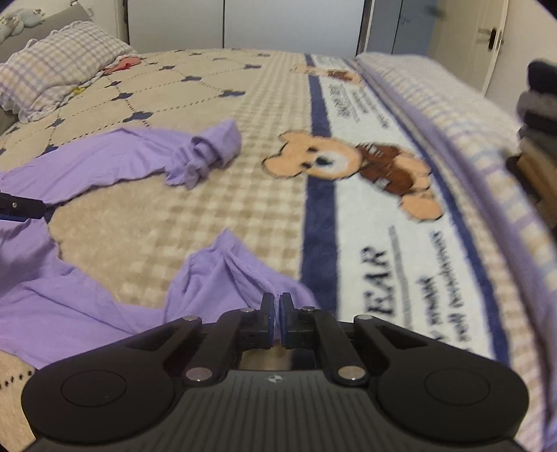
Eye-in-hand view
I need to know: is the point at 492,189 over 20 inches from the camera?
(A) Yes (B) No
(B)
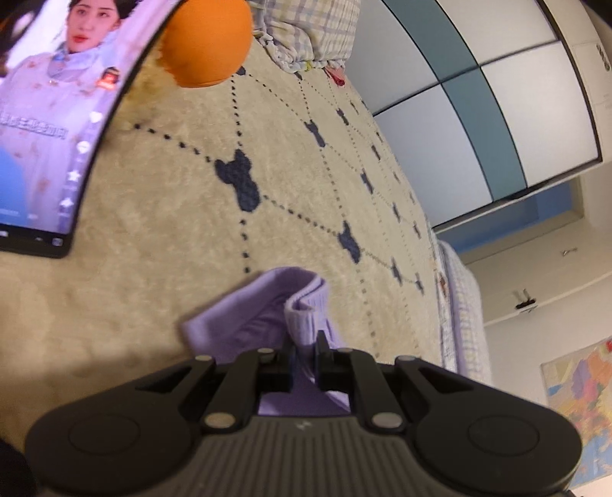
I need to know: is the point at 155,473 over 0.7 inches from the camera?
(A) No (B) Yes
(B)
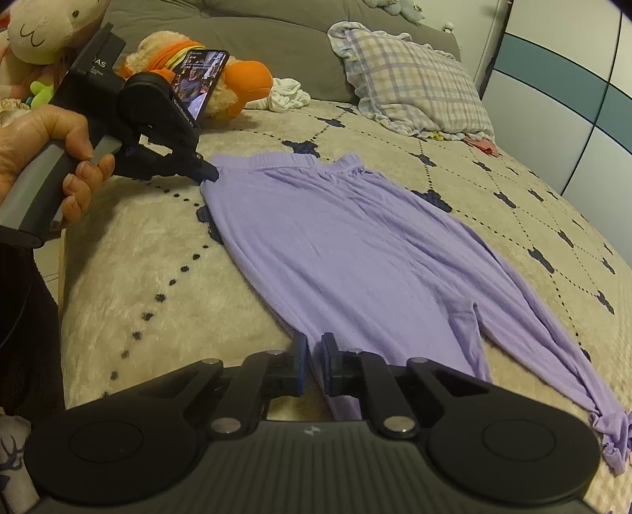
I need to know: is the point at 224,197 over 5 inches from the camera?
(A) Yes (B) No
(A)
